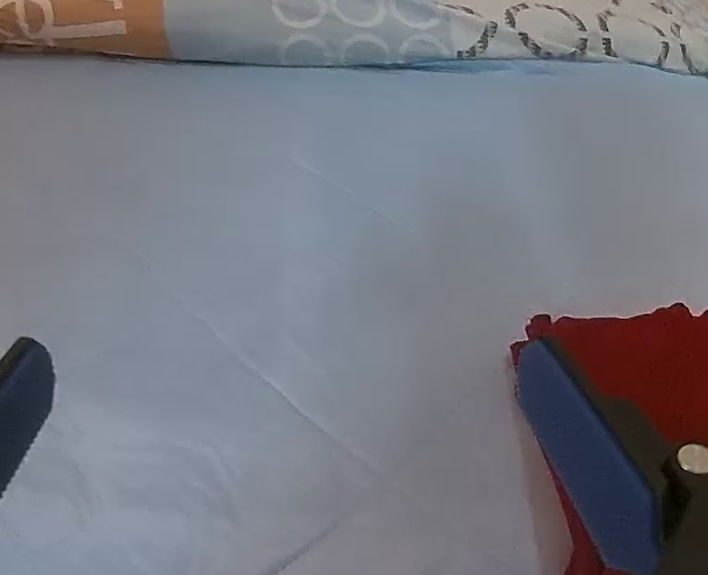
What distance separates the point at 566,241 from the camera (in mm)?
635

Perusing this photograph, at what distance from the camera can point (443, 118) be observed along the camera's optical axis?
2.659 feet

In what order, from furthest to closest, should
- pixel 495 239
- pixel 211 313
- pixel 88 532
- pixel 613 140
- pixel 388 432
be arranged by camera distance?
pixel 613 140 > pixel 495 239 > pixel 211 313 > pixel 388 432 > pixel 88 532

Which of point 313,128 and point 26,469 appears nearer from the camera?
point 26,469

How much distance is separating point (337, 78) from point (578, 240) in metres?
0.479

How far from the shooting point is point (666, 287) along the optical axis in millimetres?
591

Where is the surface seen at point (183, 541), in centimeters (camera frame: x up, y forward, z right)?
(-19.0, 37.2, -11.5)

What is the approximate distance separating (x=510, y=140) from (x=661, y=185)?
237mm

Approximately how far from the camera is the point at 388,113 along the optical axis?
0.812 meters

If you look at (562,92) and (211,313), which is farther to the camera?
(562,92)

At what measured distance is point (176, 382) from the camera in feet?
1.533

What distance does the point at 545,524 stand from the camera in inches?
15.88

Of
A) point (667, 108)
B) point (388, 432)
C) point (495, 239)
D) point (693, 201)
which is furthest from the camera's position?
point (667, 108)

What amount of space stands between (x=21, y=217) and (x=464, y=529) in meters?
0.572

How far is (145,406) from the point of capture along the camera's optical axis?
1.467 feet

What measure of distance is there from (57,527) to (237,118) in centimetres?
60.1

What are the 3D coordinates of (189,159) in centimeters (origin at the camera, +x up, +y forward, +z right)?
(16.2, 69.7, -21.2)

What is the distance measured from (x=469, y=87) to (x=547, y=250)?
391 millimetres

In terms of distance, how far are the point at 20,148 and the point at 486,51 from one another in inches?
30.45

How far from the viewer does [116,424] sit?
43.0cm

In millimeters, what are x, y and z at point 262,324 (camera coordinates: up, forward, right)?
(-35, 526, -84)

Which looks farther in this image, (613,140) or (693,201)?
(613,140)

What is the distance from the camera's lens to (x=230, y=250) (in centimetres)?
58.8
